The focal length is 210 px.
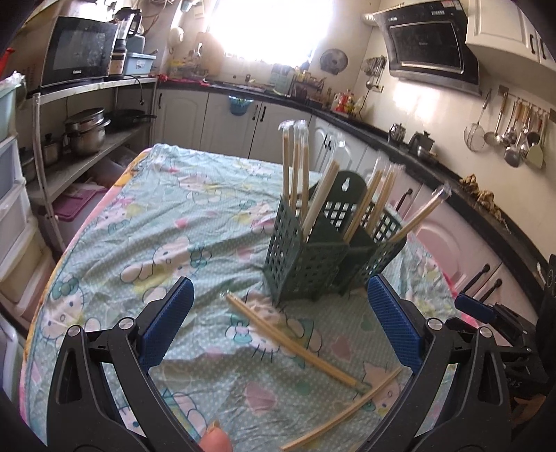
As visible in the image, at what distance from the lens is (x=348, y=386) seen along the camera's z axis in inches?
7.07

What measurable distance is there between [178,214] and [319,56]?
219.7 cm

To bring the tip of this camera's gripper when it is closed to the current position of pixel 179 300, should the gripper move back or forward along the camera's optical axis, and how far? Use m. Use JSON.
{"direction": "back", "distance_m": 0.042}

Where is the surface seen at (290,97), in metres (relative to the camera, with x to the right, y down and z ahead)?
(0.119, -1.134, 1.734)

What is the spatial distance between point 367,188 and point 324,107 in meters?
1.892

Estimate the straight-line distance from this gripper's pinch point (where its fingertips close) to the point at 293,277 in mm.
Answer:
110

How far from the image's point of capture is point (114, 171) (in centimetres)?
93.2

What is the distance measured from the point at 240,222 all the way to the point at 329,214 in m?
0.162

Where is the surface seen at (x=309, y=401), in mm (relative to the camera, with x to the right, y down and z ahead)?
(33, 185, 162)

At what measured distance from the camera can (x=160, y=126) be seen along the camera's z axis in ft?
4.482

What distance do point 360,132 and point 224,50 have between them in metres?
1.592

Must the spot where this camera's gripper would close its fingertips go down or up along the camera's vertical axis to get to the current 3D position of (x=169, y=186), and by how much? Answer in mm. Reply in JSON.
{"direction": "up", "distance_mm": 108}

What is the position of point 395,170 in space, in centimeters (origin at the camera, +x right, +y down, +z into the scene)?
(18.4, -8.0, 29.2)

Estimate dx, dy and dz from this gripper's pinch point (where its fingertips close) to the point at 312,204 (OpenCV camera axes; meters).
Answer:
(0.030, -0.049, 0.051)

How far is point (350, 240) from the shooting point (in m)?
0.280

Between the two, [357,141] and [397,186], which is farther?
[357,141]

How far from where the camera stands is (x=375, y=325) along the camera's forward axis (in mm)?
262

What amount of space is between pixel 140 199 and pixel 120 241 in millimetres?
122

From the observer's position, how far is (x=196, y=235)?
12.46 inches

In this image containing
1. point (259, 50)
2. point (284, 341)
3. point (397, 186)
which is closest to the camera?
point (284, 341)

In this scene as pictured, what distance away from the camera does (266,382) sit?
0.565 ft

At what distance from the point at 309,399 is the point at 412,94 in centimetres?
178.7

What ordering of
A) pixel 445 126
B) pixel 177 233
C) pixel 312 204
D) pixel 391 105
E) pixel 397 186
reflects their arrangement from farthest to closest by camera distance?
pixel 391 105 → pixel 445 126 → pixel 397 186 → pixel 177 233 → pixel 312 204

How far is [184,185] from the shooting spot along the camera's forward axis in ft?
1.389

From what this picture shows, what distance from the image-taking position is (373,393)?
173 mm

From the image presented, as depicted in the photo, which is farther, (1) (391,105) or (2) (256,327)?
(1) (391,105)

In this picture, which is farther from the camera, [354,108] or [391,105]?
[354,108]
